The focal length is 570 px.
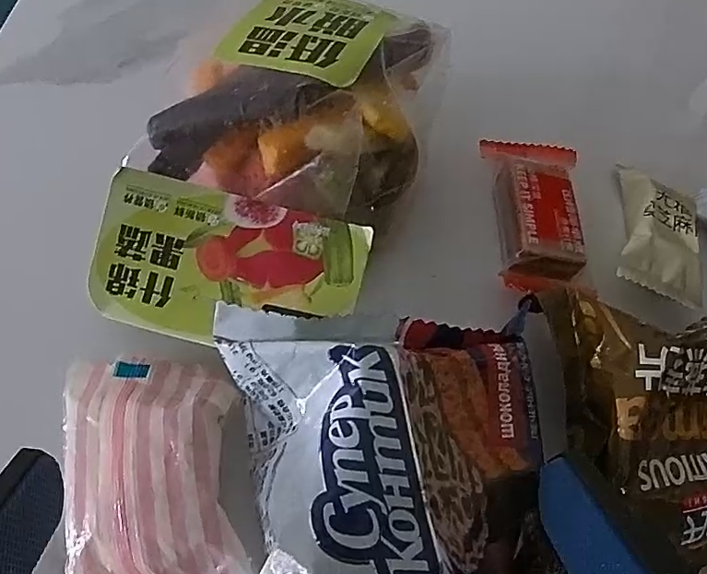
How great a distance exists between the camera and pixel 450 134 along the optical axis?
7.96 inches

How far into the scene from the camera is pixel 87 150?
180 millimetres

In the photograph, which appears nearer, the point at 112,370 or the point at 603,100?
the point at 112,370

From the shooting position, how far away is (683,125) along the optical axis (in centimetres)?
23.2

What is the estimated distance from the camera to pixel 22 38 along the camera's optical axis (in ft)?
0.693

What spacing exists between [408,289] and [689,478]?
0.316ft

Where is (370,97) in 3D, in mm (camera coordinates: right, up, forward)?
(5, 48, 137)

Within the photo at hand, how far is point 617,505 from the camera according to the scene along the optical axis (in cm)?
8.7

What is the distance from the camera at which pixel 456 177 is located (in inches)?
7.55

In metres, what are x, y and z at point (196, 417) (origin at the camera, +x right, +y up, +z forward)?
(-0.036, -0.030, 0.124)

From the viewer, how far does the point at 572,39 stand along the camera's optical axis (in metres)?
0.253

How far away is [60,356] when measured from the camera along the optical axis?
0.142 meters

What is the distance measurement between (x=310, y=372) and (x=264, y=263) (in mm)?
35

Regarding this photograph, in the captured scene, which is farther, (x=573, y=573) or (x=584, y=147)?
(x=584, y=147)

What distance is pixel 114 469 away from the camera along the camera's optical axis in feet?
0.397

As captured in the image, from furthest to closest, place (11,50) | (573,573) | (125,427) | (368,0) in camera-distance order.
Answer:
(368,0)
(11,50)
(125,427)
(573,573)

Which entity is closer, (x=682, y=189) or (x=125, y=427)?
(x=125, y=427)

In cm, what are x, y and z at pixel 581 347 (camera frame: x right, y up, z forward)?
(5.9, -1.5, 13.8)

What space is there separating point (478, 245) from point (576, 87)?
0.365 feet

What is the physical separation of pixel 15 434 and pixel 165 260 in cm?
6.5

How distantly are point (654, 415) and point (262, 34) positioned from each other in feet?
0.449

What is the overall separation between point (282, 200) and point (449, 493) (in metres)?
0.081

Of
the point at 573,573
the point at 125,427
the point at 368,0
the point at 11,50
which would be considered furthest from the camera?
the point at 368,0
